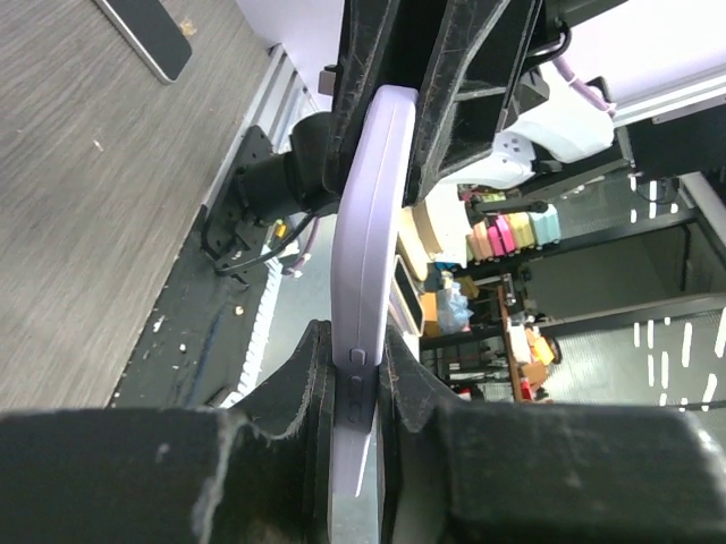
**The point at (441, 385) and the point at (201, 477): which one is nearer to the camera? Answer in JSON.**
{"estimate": "point at (201, 477)"}

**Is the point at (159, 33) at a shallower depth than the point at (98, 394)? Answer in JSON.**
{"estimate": false}

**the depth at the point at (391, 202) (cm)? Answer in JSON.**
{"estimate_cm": 8.6}

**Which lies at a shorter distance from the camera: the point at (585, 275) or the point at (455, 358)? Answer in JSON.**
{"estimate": "point at (455, 358)"}

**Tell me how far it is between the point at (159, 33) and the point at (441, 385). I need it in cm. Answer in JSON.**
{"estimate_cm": 44.3}

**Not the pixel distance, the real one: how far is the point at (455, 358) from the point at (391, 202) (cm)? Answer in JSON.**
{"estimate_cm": 364.6}

